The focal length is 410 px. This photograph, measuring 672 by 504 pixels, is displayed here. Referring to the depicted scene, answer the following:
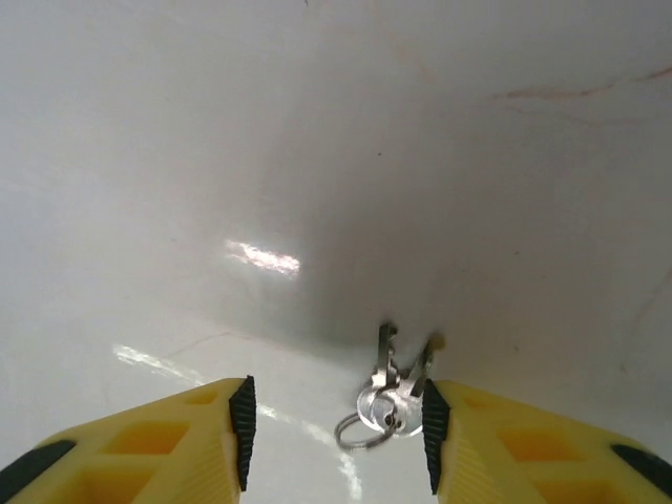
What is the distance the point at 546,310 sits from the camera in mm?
87

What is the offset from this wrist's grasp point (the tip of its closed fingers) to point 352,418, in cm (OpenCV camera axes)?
(0.4, 1.2, 1.8)

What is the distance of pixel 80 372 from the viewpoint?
0.467 feet

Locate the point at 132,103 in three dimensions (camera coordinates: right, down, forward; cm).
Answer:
(-5.0, -3.7, 10.1)

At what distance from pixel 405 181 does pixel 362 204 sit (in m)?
0.01

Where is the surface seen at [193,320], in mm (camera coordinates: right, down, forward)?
(-40, 20, 118)

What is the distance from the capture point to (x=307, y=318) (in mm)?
106

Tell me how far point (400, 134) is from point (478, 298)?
0.128 ft

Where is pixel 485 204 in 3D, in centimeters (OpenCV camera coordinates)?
(3.1, -1.0, 8.3)

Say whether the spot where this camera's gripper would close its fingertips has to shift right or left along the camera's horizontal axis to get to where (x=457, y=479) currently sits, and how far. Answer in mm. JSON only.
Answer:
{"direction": "right", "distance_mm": 21}

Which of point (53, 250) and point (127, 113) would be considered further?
point (53, 250)

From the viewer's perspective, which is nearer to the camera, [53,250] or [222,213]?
[222,213]

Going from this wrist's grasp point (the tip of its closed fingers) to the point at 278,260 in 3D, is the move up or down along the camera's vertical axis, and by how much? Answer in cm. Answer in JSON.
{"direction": "up", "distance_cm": 3.1}

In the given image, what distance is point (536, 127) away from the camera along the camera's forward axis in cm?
7.6

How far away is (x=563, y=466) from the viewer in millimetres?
59

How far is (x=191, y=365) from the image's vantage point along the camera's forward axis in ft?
0.41

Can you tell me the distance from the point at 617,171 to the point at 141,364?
0.448 feet

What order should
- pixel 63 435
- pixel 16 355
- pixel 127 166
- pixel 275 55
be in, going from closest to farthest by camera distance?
pixel 63 435 → pixel 275 55 → pixel 127 166 → pixel 16 355

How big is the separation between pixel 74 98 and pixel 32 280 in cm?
6.5

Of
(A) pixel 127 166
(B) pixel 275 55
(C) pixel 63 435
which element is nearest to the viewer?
(C) pixel 63 435

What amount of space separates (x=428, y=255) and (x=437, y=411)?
0.03m

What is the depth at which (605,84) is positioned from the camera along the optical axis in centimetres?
7.1

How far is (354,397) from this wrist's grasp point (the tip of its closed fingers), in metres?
0.02

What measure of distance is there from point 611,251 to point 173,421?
0.286ft

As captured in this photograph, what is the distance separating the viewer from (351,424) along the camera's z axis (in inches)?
4.44

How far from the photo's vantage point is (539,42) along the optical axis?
2.83 inches
